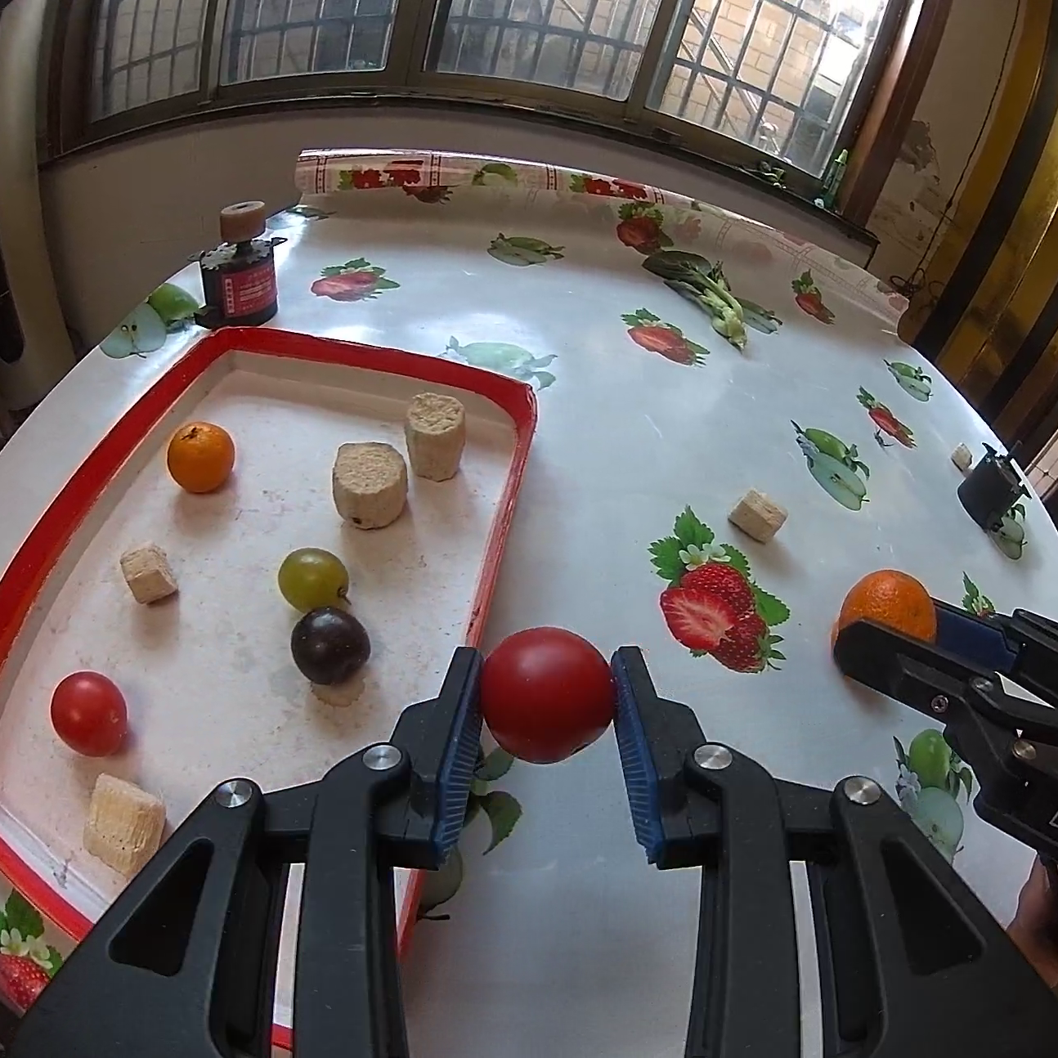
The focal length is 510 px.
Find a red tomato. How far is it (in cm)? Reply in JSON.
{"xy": [547, 695], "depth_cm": 10.5}
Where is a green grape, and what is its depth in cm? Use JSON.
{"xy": [311, 578], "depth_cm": 17.0}
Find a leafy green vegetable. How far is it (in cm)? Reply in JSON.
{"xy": [715, 294], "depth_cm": 45.6}
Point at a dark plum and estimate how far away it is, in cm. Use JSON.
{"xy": [330, 646], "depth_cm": 15.5}
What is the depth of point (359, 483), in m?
0.19
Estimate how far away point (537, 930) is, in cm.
12.9
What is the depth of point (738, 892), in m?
0.05
